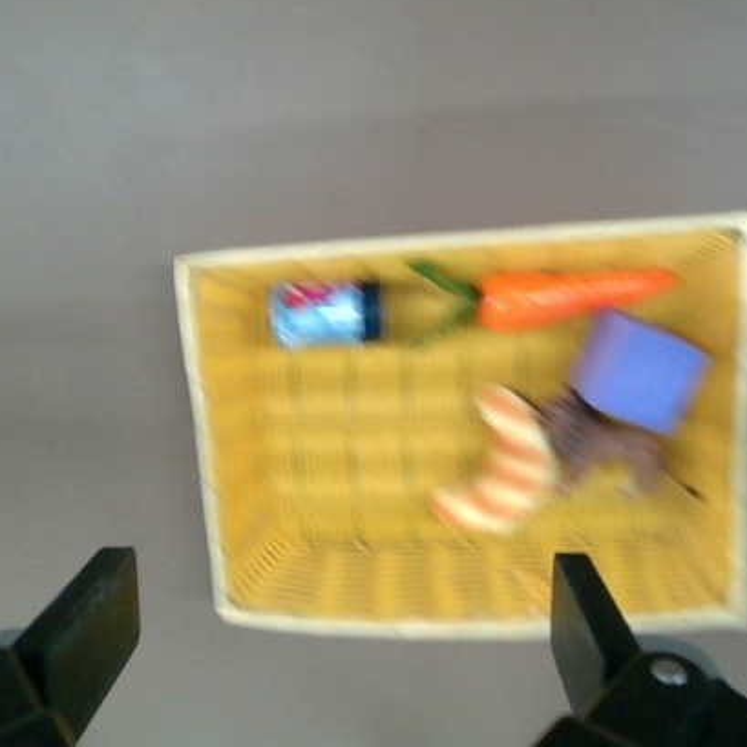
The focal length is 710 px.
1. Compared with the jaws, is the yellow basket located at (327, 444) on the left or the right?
Left
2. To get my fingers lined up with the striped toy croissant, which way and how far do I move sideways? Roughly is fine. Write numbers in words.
One hundred three millimetres right
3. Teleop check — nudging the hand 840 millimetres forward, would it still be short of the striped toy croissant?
No
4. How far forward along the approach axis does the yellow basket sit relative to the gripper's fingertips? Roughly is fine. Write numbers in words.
Three hundred ninety-six millimetres
